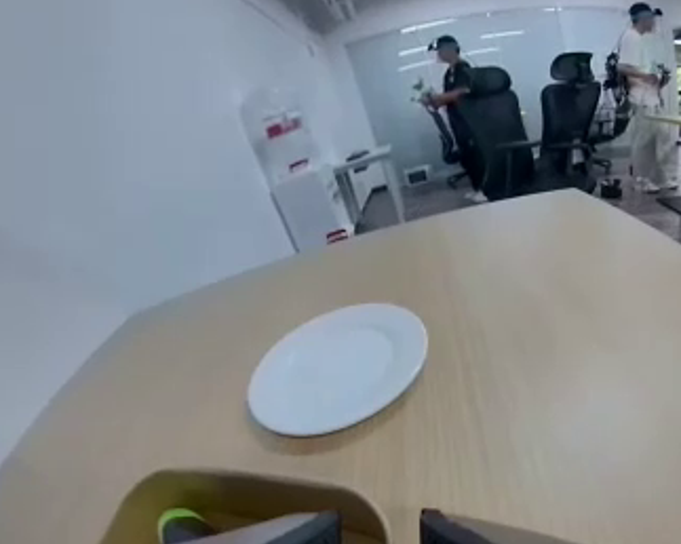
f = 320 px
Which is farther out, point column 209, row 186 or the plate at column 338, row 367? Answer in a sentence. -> Point column 209, row 186 is the farther one.
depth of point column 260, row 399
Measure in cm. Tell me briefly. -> Estimated at 23.4 centimeters.
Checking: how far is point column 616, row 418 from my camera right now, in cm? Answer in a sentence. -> It's 11.8 centimeters away.
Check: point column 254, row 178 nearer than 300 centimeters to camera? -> yes
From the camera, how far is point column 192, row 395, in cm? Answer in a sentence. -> It's roughly 29.8 centimeters from the lens.
